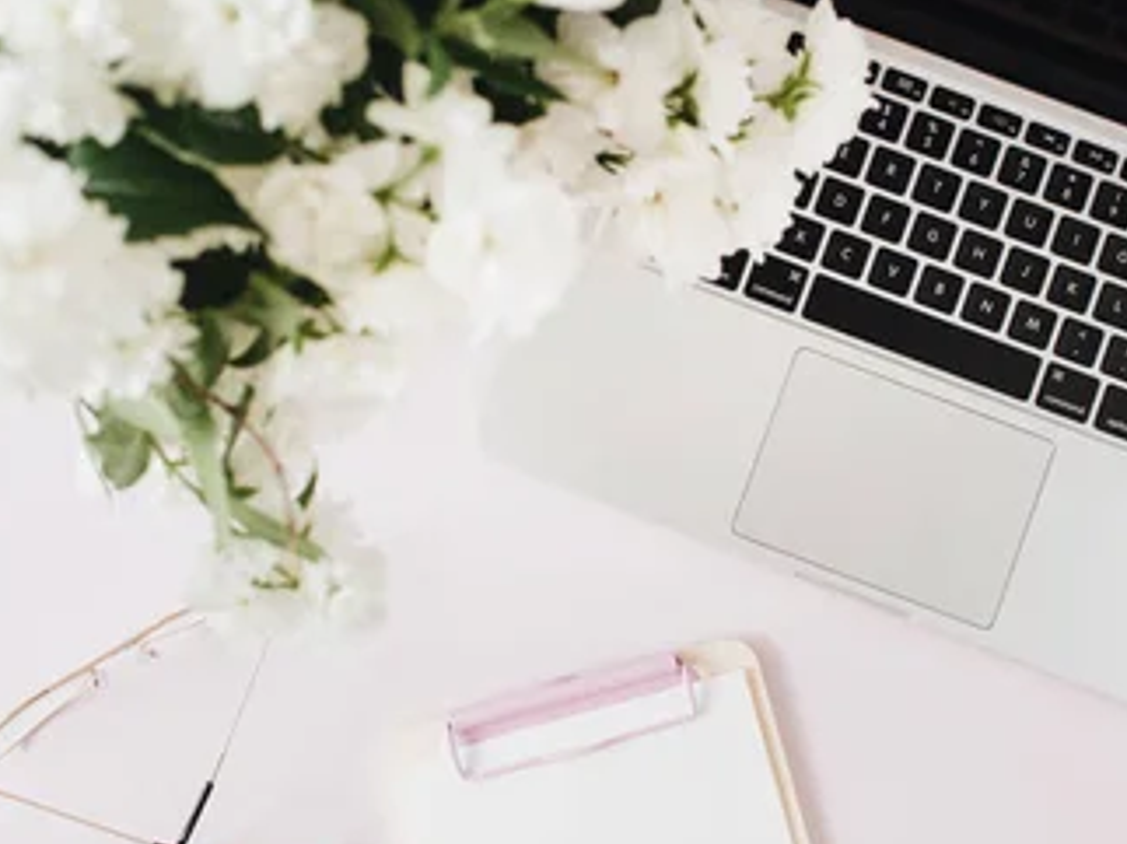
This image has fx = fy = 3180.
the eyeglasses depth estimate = 3.9 feet
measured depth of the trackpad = 4.0 feet
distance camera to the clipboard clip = 3.9 feet
